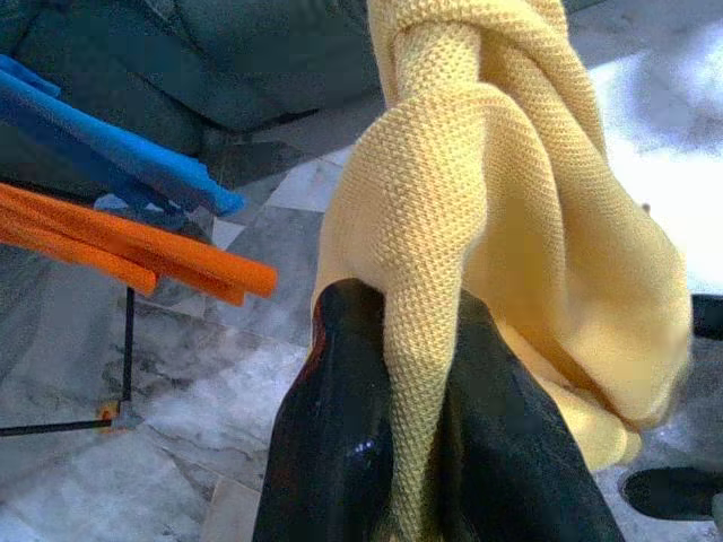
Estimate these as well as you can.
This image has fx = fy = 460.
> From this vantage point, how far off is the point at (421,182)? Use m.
0.063 meters
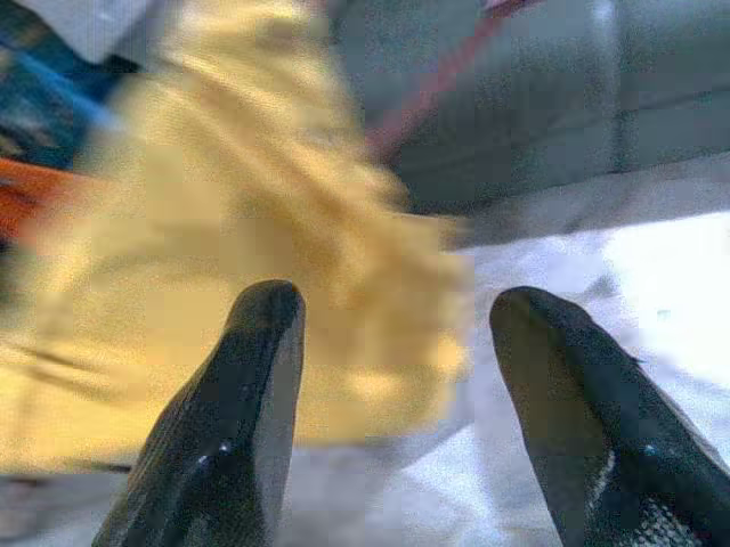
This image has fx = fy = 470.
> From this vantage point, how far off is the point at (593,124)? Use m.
0.845 meters
